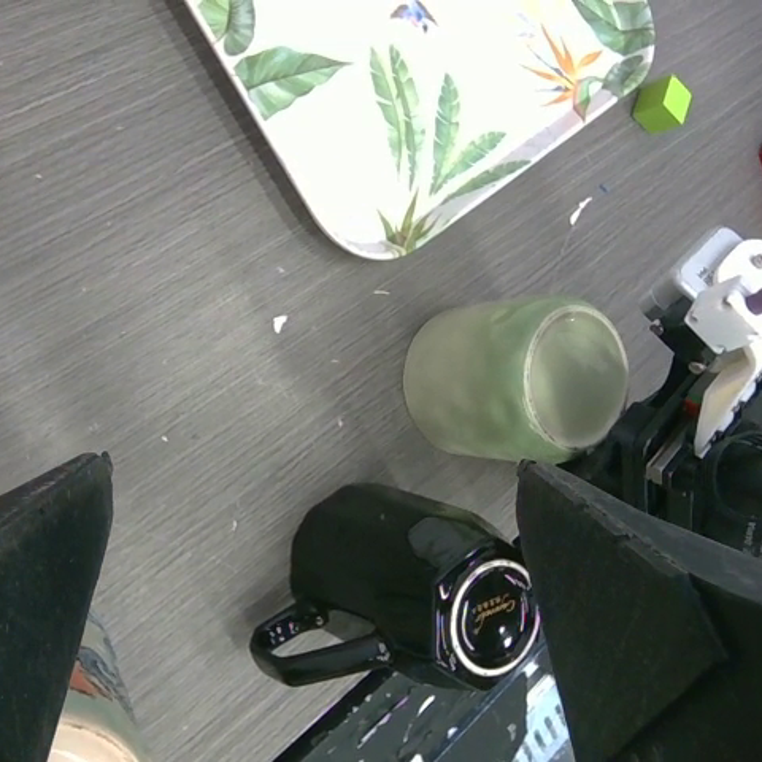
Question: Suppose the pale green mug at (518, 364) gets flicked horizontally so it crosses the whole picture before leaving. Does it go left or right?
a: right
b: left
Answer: b

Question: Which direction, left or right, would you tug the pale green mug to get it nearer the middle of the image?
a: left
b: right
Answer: a

